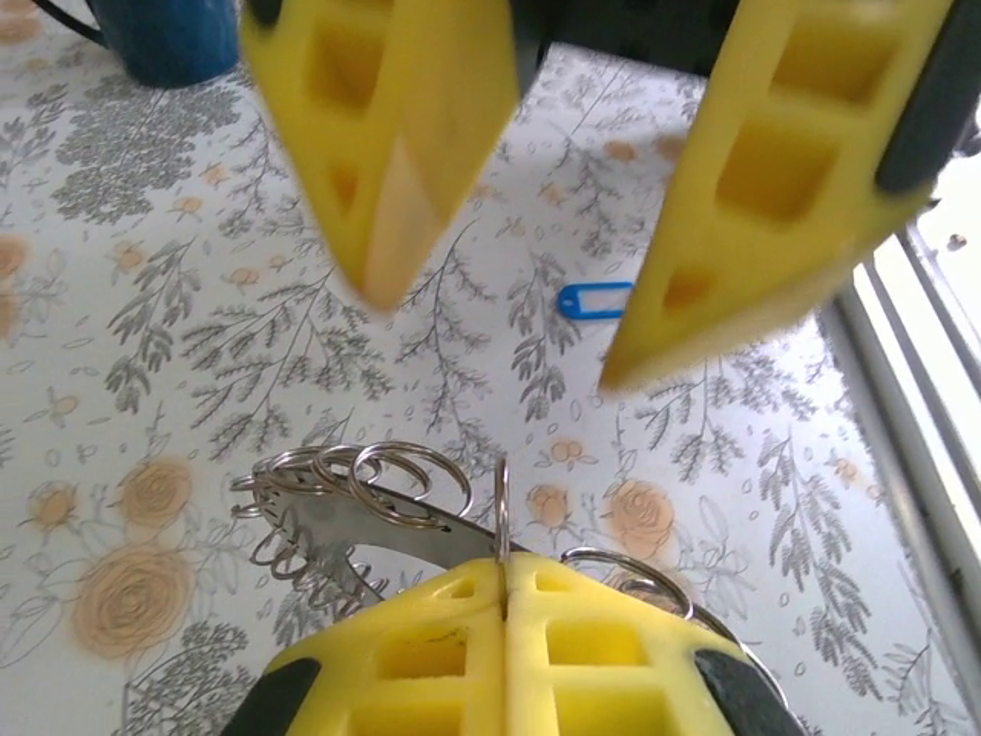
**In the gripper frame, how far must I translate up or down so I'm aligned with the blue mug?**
up by 9.5 cm

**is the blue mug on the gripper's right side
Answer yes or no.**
no

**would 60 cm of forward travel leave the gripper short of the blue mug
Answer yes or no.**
no

